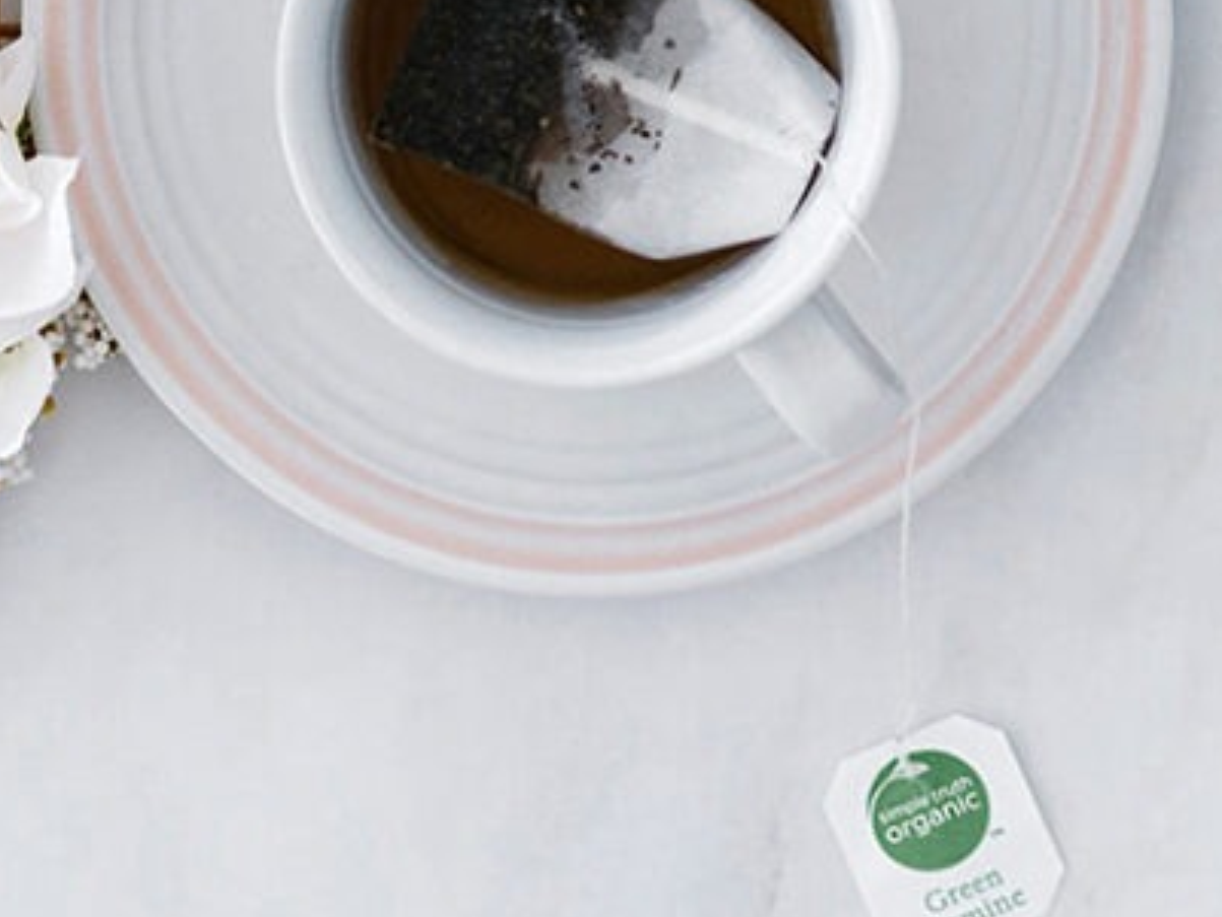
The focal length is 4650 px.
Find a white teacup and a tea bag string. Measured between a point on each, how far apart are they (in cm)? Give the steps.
White teacup: at (665, 321), depth: about 64.0 cm
Tea bag string: at (909, 485), depth: about 66.1 cm
Offset across the image: about 4.1 cm
Depth offset = 66.1 - 64.0 = 2.1 cm
Total distance = sqrt(offset across the image^2 + depth offset^2) = sqrt(4.1^2 + 2.1^2) = 4.6 cm
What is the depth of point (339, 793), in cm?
68.5
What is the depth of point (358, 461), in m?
0.664
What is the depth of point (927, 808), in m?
0.682
